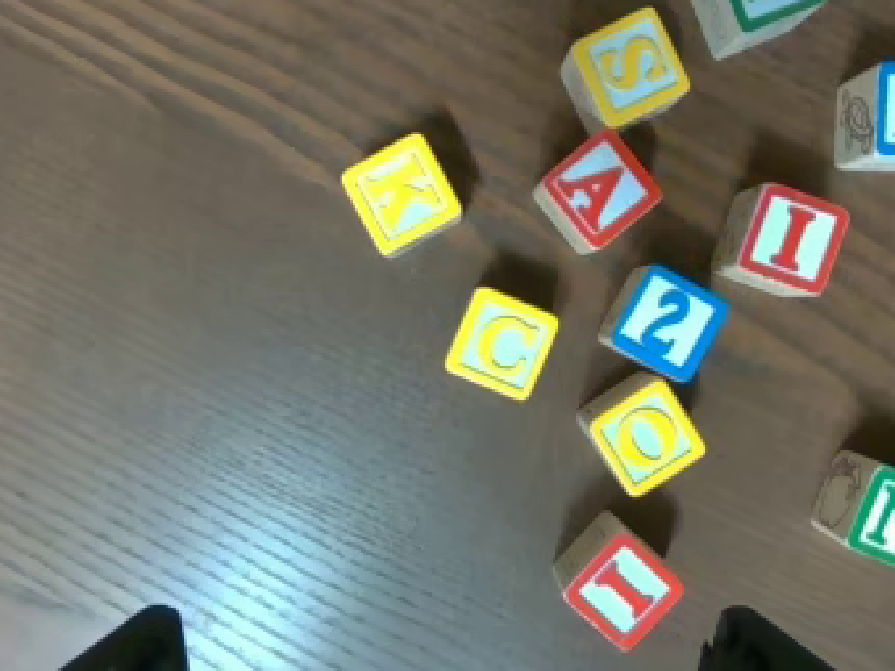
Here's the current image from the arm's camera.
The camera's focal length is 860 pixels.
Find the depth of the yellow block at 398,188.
About 0.275 meters
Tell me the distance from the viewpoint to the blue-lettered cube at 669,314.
About 0.277 meters
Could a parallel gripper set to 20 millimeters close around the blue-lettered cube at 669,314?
Nope
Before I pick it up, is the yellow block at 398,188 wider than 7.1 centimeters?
Nope
